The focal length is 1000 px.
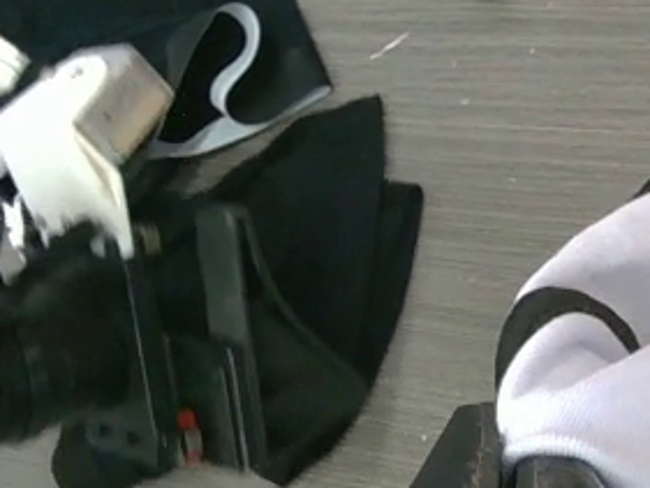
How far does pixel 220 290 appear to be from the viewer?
1.265ft

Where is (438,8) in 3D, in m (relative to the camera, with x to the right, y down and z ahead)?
(0.062, -0.126, 0.543)

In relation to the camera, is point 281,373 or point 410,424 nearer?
point 281,373

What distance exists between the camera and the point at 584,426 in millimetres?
125

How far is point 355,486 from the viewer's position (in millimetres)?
472

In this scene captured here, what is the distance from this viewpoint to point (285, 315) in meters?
0.41

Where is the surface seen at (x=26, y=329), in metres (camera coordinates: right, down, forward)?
(-0.100, 0.030, 0.368)

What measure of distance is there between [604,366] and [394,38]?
0.43 meters

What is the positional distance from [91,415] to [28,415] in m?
0.05

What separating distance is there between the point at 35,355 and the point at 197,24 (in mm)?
251

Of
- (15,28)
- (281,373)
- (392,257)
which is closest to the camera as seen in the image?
(281,373)

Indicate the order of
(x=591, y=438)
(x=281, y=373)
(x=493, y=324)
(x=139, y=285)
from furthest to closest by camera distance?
(x=493, y=324), (x=281, y=373), (x=139, y=285), (x=591, y=438)

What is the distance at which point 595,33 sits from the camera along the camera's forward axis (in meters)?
0.49

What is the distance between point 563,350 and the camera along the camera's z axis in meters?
0.15

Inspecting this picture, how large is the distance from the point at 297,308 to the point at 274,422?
0.335 feet

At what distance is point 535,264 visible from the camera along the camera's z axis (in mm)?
463

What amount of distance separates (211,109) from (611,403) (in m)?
0.46

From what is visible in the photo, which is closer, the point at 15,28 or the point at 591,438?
the point at 591,438

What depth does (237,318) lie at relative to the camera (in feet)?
1.26

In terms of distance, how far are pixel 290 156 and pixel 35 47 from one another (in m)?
0.21

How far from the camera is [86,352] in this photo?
1.253 feet

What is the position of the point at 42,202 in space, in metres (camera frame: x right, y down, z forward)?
(-0.103, -0.015, 0.406)

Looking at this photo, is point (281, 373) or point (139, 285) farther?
point (281, 373)
